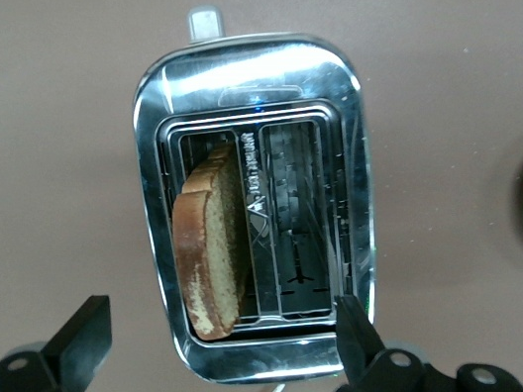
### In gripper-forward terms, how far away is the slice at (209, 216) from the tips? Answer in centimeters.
6.8 cm

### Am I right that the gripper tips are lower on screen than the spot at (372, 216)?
Yes

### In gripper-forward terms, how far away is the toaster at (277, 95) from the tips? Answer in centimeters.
8.1 cm

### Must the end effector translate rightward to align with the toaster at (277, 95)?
Yes

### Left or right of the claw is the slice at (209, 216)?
Left

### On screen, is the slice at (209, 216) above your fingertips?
Yes

